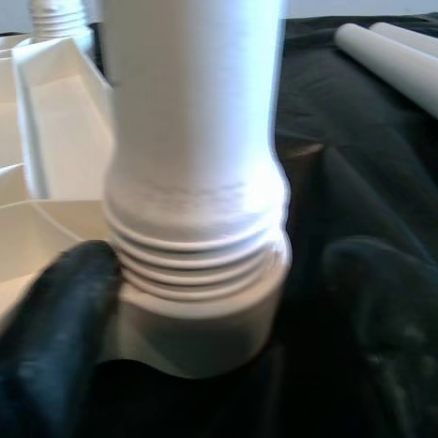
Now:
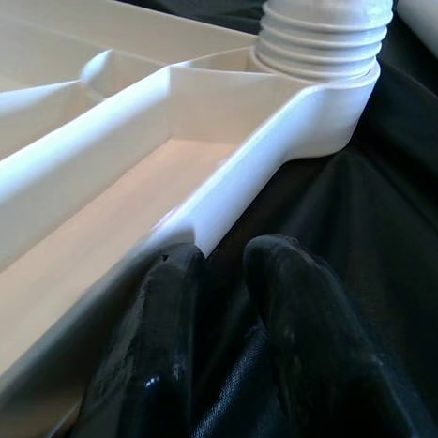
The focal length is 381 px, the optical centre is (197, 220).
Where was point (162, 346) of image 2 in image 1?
on the gripper
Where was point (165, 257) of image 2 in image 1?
on the gripper
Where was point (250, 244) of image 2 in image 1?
on the gripper
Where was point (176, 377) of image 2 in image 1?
on the gripper
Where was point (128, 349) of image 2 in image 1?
on the gripper
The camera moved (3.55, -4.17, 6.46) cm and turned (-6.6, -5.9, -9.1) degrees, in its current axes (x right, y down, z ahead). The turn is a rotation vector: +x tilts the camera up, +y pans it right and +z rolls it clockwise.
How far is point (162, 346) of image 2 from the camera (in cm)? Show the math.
Match in image 1: it moves with the camera, so can't triangulate
Depth ≈ 6.0 cm
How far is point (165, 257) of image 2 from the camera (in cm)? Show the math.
Match in image 1: it moves with the camera, so can't triangulate
Depth ≈ 8.1 cm
